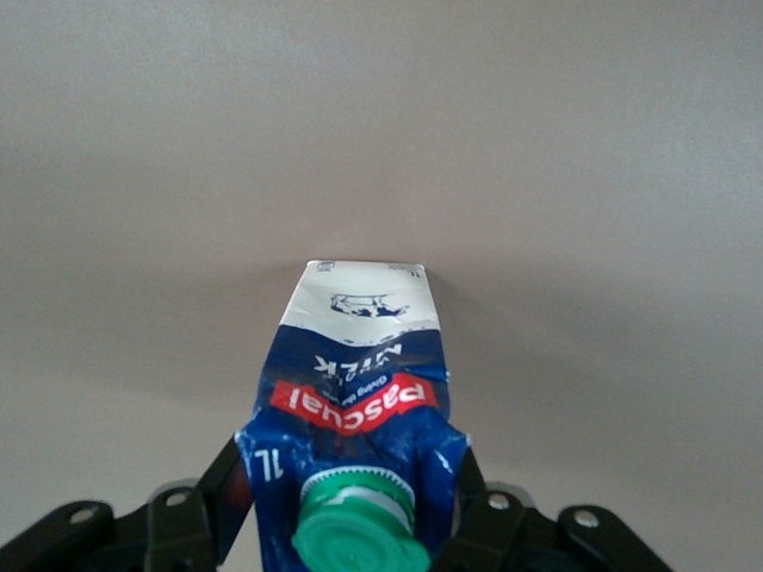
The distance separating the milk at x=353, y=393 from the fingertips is 26mm.
